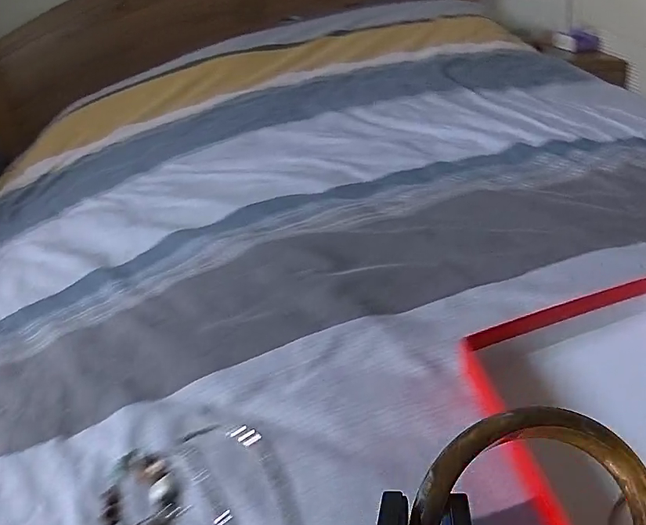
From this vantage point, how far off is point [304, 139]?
About 0.770 m.
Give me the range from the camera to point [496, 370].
About 0.312 m.
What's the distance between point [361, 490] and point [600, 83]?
About 1.047 m.
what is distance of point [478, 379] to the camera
About 0.274 m.
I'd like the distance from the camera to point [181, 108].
About 1.188 m.
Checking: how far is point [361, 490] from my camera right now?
About 0.259 m.
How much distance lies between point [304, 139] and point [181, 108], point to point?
About 0.580 m.
